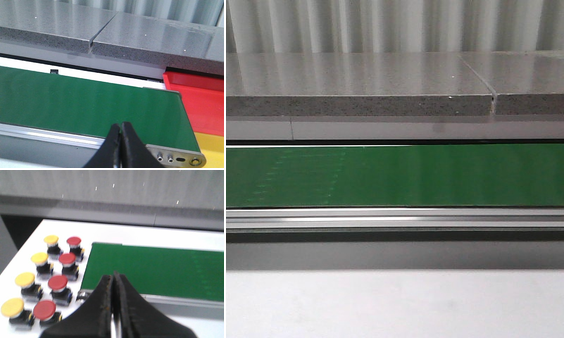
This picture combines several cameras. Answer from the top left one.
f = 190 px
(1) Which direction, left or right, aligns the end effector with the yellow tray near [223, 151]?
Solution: Right.
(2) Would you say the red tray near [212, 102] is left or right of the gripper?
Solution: Right.
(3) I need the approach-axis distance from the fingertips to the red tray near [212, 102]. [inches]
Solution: 14 inches.
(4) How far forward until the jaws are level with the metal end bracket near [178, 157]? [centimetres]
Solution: 10 centimetres.
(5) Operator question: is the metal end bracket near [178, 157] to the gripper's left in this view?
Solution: No.
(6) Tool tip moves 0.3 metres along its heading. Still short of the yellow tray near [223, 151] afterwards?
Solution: No.
